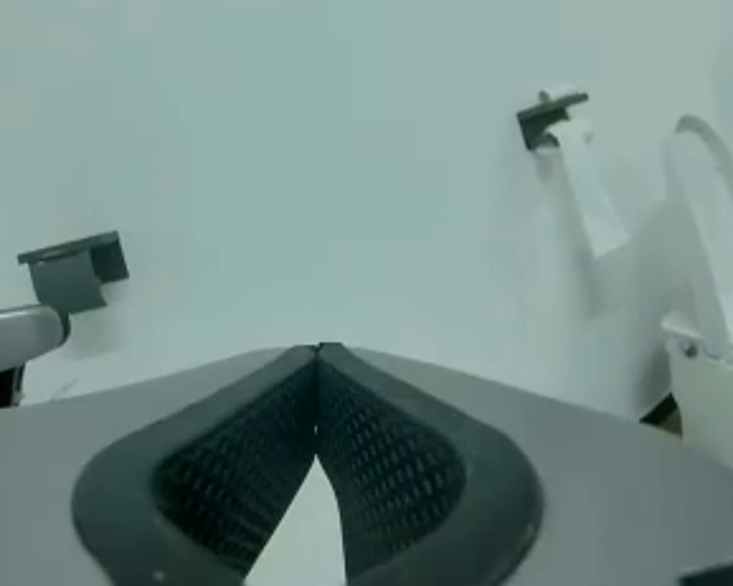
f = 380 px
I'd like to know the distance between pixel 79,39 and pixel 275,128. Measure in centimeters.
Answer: 49.2 cm
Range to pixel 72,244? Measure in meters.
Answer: 0.567 m
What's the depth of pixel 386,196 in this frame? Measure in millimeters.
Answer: 808 mm
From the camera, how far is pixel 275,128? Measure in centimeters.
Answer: 71.5 cm
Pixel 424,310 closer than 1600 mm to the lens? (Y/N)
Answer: Y
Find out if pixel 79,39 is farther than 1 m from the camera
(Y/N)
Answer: N
